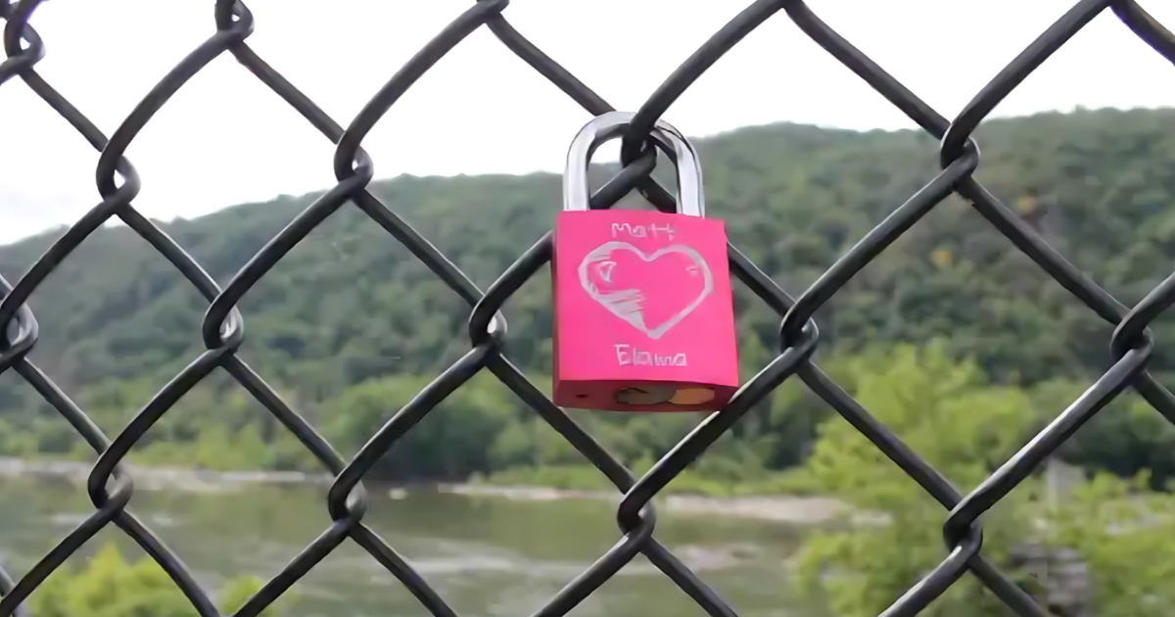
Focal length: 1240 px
**So how far away from us is the silver shackle near x=615, y=130 in this picture (inches)?**
10.6

**Calculate the distance from the silver shackle near x=615, y=130 to the pink padlock near x=640, y=293. [inches]**
1.6

**Ignore everything else; how wide is the silver shackle near x=615, y=130 (inches)?**
1.2

**how long is the pink padlock actually, not in the image
[inches]**
2.4

**gripper aperture needed for the pink padlock (inches)?**
1.4

**distance camera the pink padlock
[inches]**
9.8

